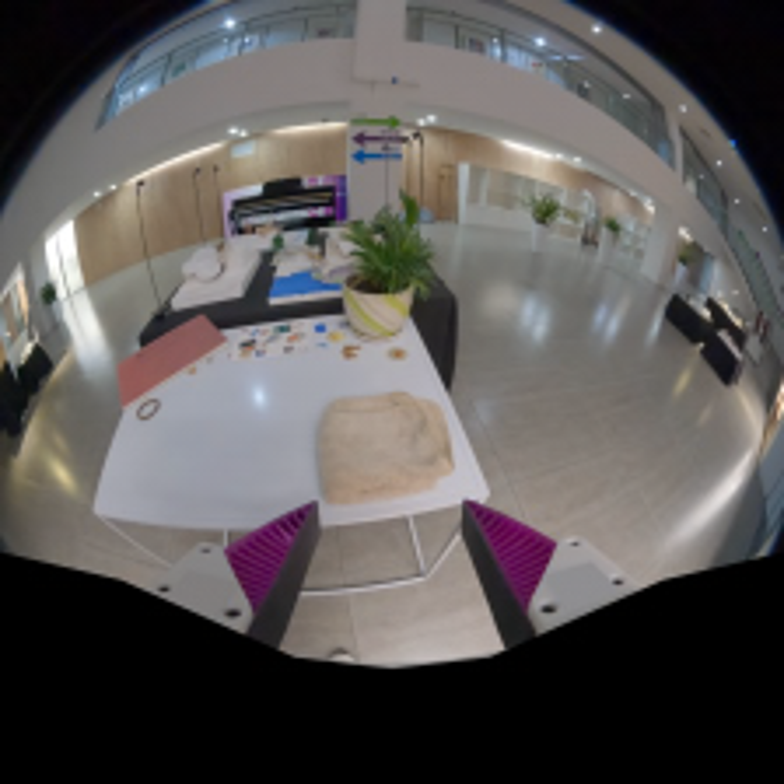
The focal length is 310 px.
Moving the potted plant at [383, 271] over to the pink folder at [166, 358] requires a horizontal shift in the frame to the left.
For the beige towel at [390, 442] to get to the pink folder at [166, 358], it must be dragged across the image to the left.
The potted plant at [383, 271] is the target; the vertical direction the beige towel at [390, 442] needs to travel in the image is up.
